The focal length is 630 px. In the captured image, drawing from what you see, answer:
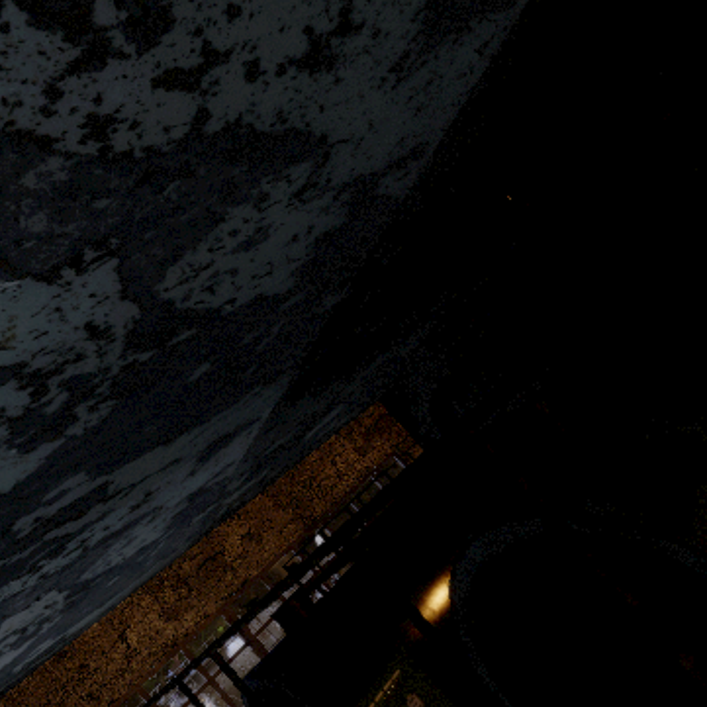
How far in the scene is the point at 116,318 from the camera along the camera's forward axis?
5.10 meters

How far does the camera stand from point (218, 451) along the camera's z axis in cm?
1125

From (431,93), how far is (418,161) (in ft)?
3.85

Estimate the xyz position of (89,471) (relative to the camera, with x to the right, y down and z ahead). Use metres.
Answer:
(-2.85, 1.31, 7.41)

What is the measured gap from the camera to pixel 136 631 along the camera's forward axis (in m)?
17.0

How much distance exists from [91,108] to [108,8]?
0.53 meters

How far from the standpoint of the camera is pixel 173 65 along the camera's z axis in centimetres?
342

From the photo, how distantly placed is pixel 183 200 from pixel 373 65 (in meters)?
1.71

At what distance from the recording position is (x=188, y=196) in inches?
176

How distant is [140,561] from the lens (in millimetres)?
14280

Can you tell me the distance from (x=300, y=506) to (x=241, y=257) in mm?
15831

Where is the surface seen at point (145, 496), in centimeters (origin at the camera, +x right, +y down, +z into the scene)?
(-310, 221, 1014)

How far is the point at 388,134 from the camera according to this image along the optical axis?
19.2ft

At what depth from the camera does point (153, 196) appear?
4194 millimetres

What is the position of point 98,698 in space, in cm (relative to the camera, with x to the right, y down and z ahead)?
(-598, 832, 1593)

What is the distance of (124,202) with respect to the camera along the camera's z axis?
159 inches

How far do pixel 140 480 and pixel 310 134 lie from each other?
6.09m

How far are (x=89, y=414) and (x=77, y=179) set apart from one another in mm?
3110
